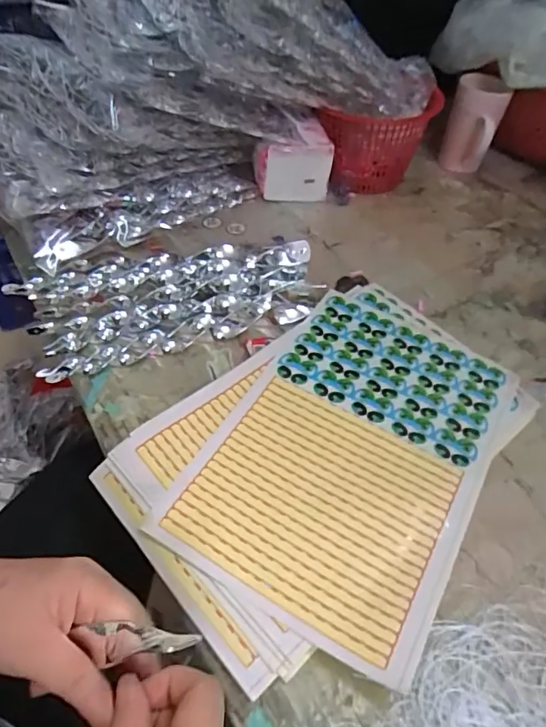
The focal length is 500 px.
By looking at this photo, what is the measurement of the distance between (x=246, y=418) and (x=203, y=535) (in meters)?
0.11

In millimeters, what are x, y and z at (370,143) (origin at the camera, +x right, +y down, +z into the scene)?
(137, -309, 707)

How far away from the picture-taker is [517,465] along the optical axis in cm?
45.4

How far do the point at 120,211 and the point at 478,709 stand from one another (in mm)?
607

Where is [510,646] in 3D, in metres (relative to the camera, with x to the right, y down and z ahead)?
(0.168, 0.200, 0.355)

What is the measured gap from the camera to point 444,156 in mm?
858

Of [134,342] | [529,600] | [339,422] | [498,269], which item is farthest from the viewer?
[498,269]

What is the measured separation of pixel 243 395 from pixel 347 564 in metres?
0.18

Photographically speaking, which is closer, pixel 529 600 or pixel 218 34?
pixel 529 600

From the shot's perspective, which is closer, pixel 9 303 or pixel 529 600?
pixel 529 600

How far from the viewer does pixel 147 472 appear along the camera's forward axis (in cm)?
42.1

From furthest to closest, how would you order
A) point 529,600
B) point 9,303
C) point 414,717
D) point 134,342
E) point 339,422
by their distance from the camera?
point 9,303 → point 134,342 → point 339,422 → point 529,600 → point 414,717

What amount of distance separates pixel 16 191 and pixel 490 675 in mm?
639

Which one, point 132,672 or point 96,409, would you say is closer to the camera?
point 132,672

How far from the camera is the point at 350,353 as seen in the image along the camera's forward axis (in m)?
0.52

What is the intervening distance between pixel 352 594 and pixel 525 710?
12.9 cm

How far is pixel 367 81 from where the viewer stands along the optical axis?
62.8cm

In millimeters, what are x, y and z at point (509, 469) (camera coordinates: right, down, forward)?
(212, 95, 451)

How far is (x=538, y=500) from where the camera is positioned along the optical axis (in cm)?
43.7

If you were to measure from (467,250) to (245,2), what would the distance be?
1.301 ft

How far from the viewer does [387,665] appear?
1.085 ft

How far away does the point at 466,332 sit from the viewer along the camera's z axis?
1.882 feet

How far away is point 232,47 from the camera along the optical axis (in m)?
0.53
